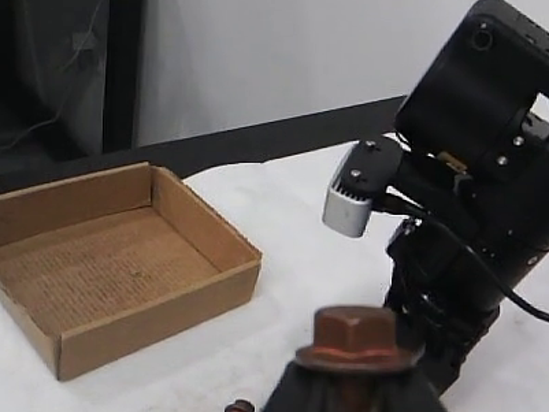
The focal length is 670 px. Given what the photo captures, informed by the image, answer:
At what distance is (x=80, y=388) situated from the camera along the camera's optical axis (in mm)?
433

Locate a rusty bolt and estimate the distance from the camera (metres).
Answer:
(351,340), 0.106 metres

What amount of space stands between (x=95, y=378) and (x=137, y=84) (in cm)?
125.5

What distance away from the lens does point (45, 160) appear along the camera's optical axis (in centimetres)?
192.7

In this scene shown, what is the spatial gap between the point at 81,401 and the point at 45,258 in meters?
0.141

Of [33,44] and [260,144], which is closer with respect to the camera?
[260,144]

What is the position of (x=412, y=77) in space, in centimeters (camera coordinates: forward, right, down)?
(95.5, 19.7, -18.4)

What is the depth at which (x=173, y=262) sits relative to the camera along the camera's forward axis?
1.792ft

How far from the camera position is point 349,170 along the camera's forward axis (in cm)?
34.5

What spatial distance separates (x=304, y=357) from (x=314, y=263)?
0.469 m

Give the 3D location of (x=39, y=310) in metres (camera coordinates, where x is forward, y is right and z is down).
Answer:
(0.482, -0.160, 0.072)

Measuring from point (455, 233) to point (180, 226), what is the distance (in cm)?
29.1

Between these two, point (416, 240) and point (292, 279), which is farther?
point (292, 279)

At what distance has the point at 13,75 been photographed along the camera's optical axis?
2.150 meters

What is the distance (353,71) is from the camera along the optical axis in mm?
1048

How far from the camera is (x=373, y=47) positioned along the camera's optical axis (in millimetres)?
1000

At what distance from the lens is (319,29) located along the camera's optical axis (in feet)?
3.563

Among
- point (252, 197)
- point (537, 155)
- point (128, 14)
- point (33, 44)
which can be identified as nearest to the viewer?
point (537, 155)
